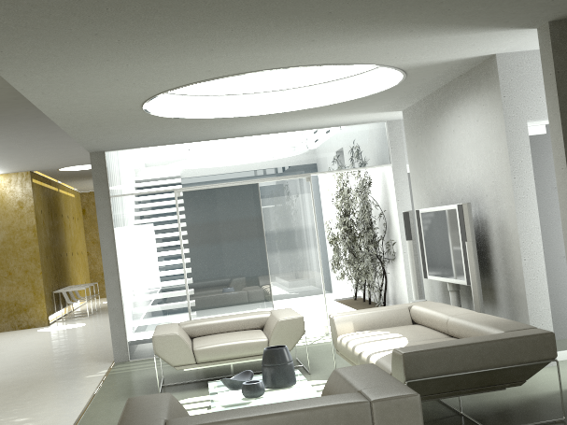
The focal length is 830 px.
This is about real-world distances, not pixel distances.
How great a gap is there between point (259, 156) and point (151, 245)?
180cm

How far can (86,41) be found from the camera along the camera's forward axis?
500 centimetres

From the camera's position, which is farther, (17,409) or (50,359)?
(50,359)

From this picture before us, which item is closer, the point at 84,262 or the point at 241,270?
the point at 241,270

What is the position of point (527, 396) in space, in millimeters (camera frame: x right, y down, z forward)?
(1787, 1349, 6065)

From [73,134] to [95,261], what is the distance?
1704 centimetres

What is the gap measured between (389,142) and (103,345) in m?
5.38

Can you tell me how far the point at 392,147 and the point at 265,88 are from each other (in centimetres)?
268

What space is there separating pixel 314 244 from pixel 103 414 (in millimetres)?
4269

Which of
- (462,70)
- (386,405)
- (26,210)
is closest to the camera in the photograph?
(386,405)

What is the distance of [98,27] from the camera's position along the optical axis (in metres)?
4.72

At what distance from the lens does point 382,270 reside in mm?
11988

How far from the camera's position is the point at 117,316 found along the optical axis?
34.6ft

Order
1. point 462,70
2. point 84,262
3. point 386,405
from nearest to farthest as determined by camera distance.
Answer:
point 386,405 → point 462,70 → point 84,262

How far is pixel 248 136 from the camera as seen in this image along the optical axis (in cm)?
1082

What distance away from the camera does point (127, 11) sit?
14.7ft

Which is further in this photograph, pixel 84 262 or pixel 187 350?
pixel 84 262

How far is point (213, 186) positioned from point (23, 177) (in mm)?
8168

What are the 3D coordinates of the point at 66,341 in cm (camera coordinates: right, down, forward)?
(-364, 216, 1389)

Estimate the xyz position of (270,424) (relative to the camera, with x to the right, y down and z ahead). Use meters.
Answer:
(-0.06, 0.99, 3.88)

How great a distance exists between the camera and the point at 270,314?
8769mm

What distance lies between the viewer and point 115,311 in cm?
1055

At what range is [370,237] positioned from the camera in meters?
11.6
